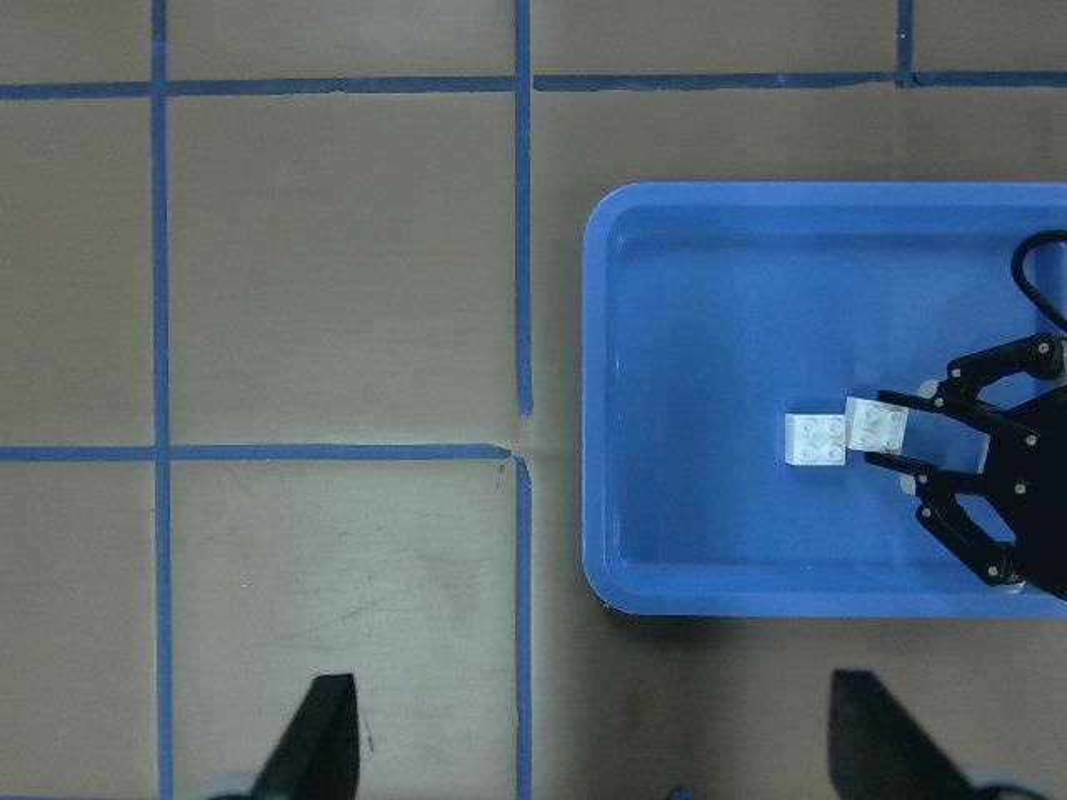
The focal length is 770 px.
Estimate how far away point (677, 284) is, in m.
0.501
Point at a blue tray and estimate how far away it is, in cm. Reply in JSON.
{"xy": [746, 304], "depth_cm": 50.0}
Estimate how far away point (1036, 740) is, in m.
0.500
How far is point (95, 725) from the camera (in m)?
0.517
